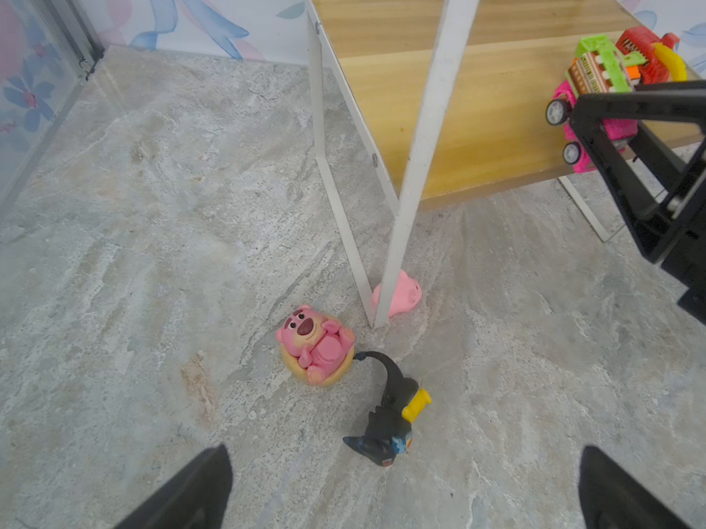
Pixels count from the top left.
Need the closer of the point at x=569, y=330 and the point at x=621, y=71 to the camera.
the point at x=621, y=71
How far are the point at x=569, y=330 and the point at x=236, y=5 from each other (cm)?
roughly 53.4cm
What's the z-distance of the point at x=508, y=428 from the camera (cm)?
roughly 28.6cm
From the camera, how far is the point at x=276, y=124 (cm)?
roughly 44.6cm
